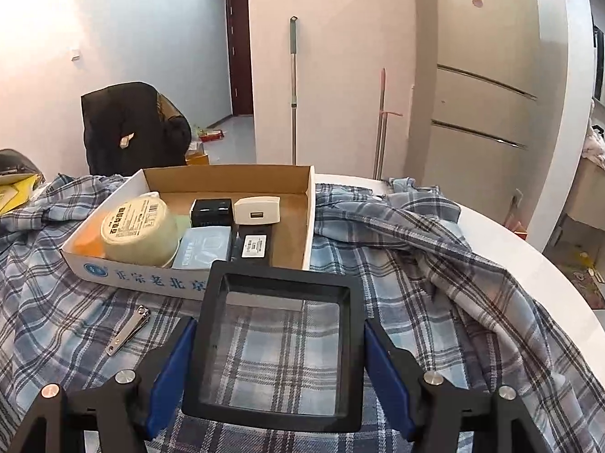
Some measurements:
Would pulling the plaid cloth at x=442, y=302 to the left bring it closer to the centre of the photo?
yes
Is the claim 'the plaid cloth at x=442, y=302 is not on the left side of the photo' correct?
yes
